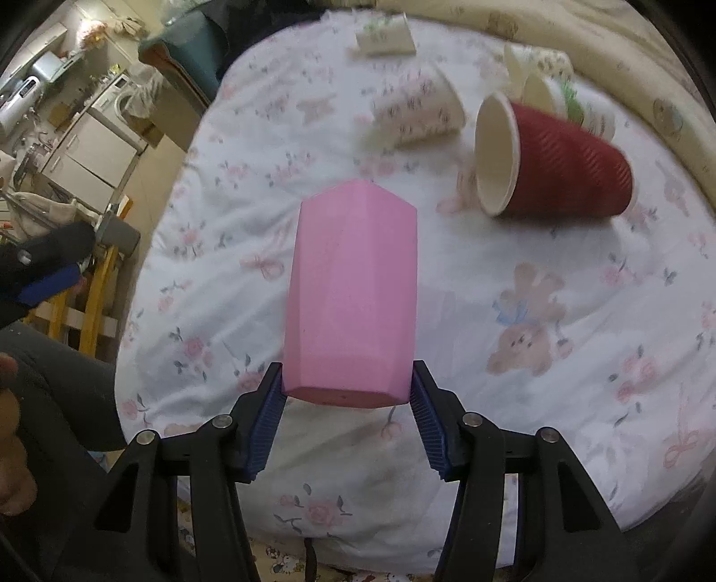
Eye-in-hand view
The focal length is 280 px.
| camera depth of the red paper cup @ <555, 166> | 11 centimeters |
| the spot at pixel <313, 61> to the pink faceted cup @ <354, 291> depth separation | 22 centimeters |
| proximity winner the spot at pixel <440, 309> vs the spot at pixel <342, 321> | the spot at pixel <342, 321> |
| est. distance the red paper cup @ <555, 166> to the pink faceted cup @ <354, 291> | 14 centimeters |
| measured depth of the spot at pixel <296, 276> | 11 centimeters |
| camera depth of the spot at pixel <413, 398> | 10 centimeters |
